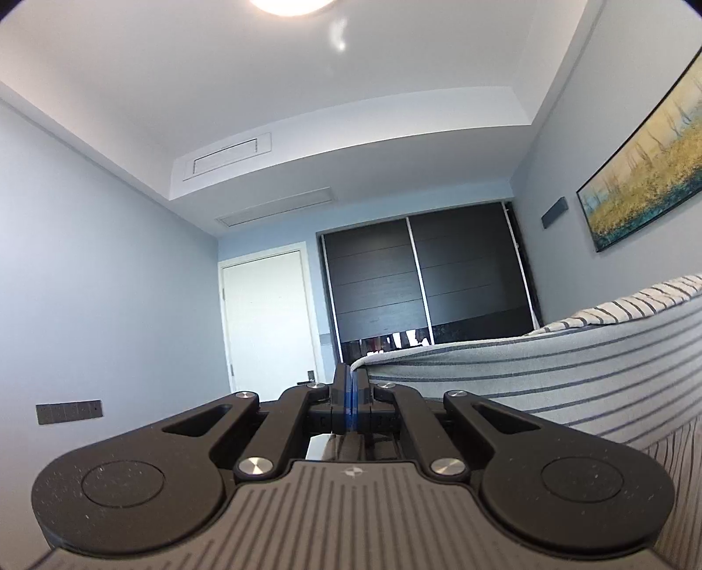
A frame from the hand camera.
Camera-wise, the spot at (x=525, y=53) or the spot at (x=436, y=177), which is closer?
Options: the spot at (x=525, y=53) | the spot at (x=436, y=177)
the spot at (x=525, y=53)
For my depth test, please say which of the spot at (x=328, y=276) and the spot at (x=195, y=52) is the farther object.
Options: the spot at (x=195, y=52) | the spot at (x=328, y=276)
the spot at (x=328, y=276)
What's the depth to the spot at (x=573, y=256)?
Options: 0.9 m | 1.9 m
1.9 m
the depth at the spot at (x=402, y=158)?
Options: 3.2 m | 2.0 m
2.0 m
